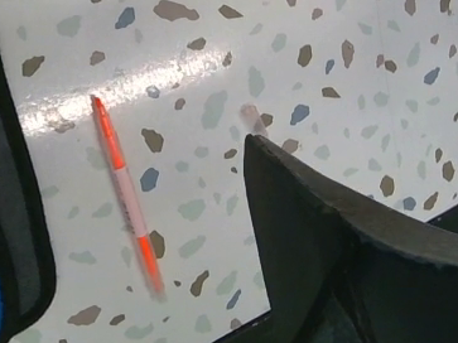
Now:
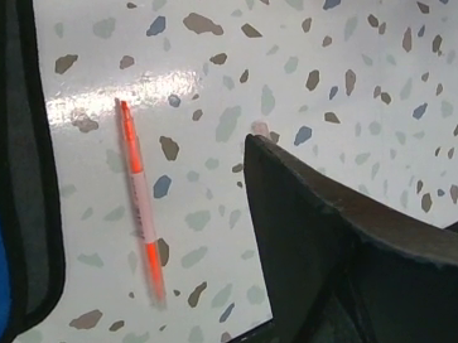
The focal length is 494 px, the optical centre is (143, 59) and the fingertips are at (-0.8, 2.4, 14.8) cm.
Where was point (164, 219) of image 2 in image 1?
[156, 211]
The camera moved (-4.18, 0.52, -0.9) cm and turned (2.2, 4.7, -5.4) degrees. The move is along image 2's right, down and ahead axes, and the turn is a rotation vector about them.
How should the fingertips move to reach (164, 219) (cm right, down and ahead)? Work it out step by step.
In image 1: (156, 211)
Lens distortion: small
Corrected for the turn = (156, 211) rotated by (-2.2, -4.7, 5.4) degrees = (100, 231)
Shift in x = 100 - 164 = -64 px
Pixels from centre = 100 - 143 = -43 px
Depth = (focal length * move right - pixels from centre * move ahead) / shift = (494 * (-4.18) - (-43) * (-0.9)) / (-64) = (-2064.92 - 38.7) / (-64) = -2103.62 / (-64) = 32.9 cm
Right of the camera = (x - centre x) * depth / focal length = (164 - 143) * 32.9 / 494 = 1.4 cm
Down from the camera = (y - centre y) * depth / focal length = (219 - 59) * 32.9 / 494 = 10.7 cm
Offset = (right, down, depth) - fingertips = (1.4, 10.7, 32.9) - (-0.8, 2.4, 14.8) = (2.2, 8.3, 18.1) cm
Between the fingers? no
